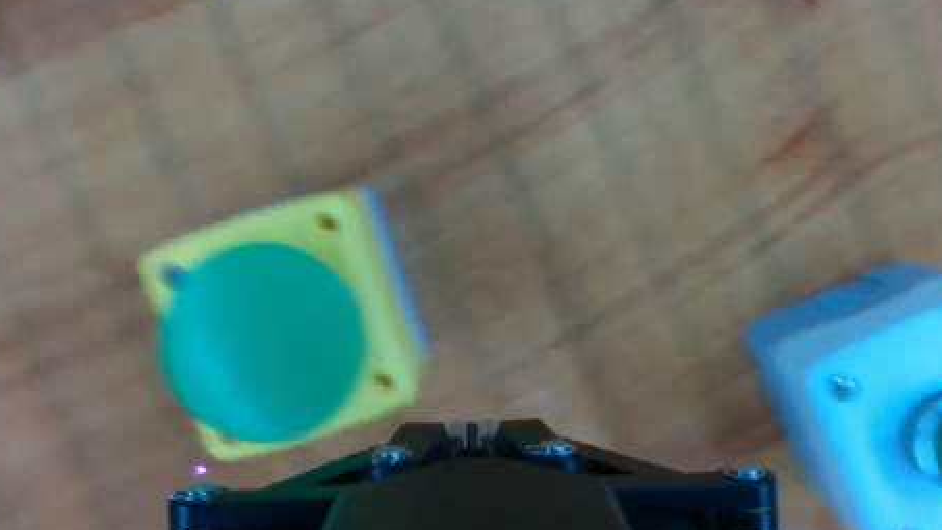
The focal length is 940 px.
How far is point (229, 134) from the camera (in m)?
0.366
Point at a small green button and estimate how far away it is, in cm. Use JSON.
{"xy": [260, 337], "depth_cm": 28.2}
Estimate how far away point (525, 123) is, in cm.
36.5
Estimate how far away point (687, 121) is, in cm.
36.5
